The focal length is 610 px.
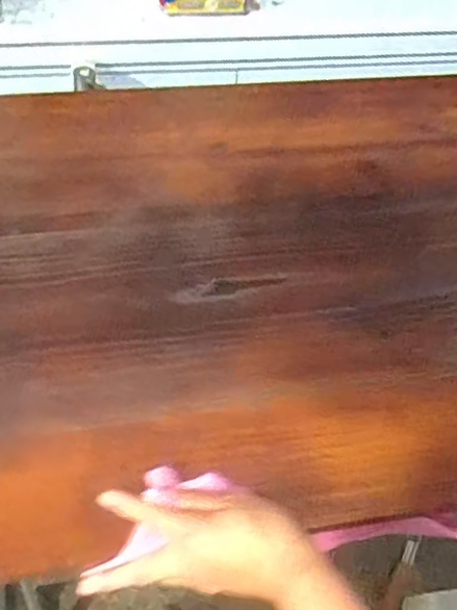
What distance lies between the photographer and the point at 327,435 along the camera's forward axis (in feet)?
1.67

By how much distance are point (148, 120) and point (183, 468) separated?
432 mm

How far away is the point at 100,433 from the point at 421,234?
389mm

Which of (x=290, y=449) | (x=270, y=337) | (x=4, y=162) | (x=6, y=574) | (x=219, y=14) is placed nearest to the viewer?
(x=6, y=574)

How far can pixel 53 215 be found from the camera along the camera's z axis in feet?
2.15

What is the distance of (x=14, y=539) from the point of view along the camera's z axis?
1.509ft

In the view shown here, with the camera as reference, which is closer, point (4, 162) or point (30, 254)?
point (30, 254)

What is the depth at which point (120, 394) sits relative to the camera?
0.53m

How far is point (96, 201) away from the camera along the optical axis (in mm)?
669

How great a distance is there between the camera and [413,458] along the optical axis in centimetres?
49.6

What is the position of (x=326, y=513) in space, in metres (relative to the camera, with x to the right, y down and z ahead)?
(0.078, 0.165, 0.470)

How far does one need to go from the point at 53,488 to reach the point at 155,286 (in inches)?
8.20

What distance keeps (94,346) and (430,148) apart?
1.522ft

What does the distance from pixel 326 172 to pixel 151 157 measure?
0.20m

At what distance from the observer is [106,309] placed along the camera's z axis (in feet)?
1.92

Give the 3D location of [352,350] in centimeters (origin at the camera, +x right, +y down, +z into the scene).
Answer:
(11.6, 4.2, 55.9)

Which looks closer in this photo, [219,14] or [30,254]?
[30,254]

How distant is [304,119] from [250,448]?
433 millimetres

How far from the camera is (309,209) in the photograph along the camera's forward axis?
0.66 meters

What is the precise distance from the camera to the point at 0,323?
579 mm

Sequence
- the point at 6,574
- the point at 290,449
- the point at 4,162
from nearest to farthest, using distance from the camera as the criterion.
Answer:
the point at 6,574
the point at 290,449
the point at 4,162

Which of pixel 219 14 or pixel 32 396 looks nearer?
pixel 32 396

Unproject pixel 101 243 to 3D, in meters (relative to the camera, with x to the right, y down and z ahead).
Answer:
(-0.129, -0.063, 0.637)
